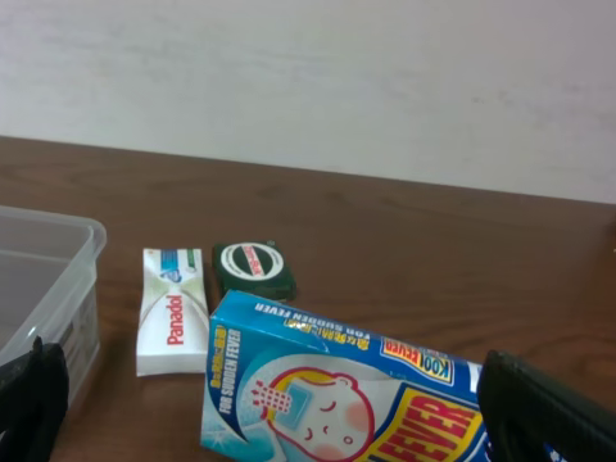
**Question:** Give the depth of point x=23, y=117 relative to the camera. Give it in centimetres. No need to be exact.
**Answer:** 56cm

**Question:** What is the Euclidean distance between point x=162, y=87 and point x=602, y=150, in centimetres? No need to be exact.
**Answer:** 63cm

**Question:** Determine the distance from point x=452, y=297 to point x=162, y=291. Give it in centimetres. No need to be exact.
**Answer:** 27cm

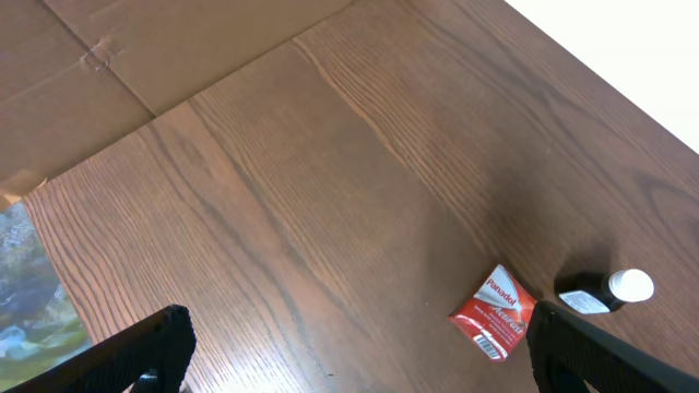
**Question:** Give the depth of point x=655, y=289 relative to the camera. Give it in centimetres. No need to be exact.
**Answer:** 44cm

**Question:** What is the Euclidean distance between point x=253, y=107 and point x=354, y=176, in centimetres? No need to be exact.
**Answer:** 19cm

**Question:** Determine the distance from point x=83, y=274 to point x=655, y=289. Give it in centimetres. No need to be exact.
**Answer:** 73cm

